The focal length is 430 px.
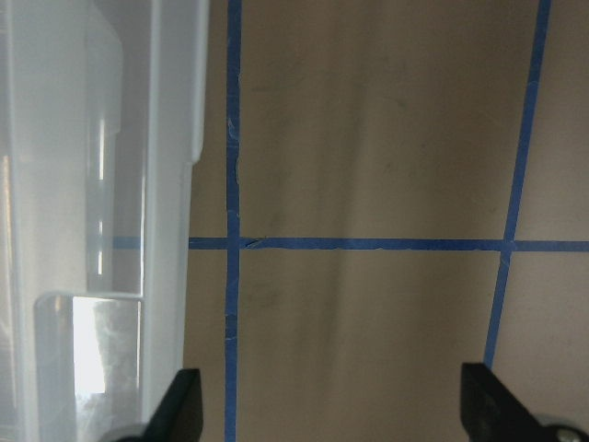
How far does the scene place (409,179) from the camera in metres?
0.348

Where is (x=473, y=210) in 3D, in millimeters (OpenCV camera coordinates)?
(147, -7, 361)

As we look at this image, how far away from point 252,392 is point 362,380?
0.326 feet

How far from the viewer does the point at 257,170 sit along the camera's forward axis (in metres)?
0.332

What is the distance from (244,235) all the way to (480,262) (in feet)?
0.681

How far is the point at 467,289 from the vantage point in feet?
1.241

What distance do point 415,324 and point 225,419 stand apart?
7.45 inches

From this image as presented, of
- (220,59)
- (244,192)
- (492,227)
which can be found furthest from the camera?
(492,227)

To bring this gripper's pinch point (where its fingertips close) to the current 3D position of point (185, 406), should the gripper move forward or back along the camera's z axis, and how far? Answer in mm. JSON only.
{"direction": "back", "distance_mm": 35}

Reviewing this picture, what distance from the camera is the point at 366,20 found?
12.43 inches

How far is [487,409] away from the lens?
125 mm

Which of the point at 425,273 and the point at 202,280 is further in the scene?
the point at 425,273

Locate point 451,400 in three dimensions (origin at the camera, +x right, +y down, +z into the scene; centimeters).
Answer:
(14.4, 17.3, 40.4)

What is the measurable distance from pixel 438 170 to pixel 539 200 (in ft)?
0.319

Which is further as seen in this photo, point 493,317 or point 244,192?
point 493,317

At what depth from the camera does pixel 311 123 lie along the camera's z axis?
0.328 metres

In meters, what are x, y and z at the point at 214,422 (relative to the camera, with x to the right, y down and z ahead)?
(-0.076, 0.182, 0.378)

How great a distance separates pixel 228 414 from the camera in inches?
14.91

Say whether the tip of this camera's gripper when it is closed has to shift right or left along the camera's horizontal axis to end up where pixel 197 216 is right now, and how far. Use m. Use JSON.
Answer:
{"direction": "left", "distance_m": 0.091}

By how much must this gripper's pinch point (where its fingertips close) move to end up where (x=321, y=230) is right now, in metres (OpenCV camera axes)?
(0.007, -0.050, 0.190)

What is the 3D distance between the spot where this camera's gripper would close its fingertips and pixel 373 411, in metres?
0.271

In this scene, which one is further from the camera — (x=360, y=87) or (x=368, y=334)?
(x=368, y=334)

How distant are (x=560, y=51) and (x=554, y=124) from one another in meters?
0.058

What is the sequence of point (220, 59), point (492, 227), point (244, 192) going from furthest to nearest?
point (492, 227) > point (244, 192) > point (220, 59)

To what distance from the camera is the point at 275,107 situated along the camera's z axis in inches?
12.69

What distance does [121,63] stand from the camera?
0.301 metres

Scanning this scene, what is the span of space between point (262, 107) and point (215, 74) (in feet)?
0.135
